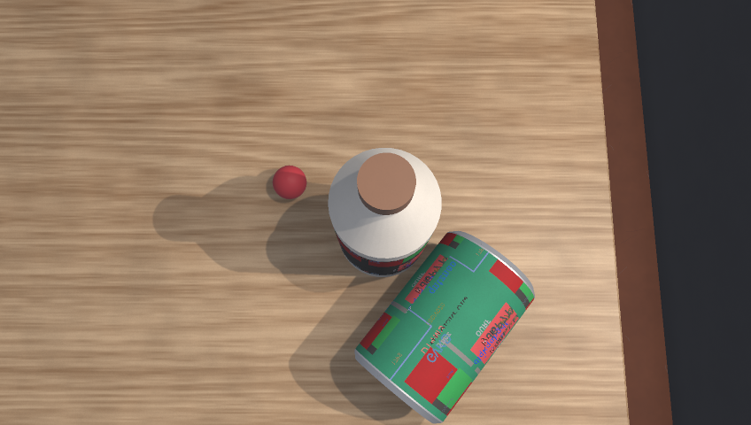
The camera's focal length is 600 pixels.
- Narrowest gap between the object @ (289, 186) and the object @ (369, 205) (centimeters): 3.3 centimetres
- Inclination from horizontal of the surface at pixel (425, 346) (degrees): 6 degrees
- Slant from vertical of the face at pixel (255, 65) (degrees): 90 degrees
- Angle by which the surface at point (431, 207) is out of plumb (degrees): 33 degrees
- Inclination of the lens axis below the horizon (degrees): 78 degrees
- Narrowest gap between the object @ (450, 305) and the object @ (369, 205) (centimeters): 0.5 centimetres
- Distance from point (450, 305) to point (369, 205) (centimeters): 10.5 centimetres
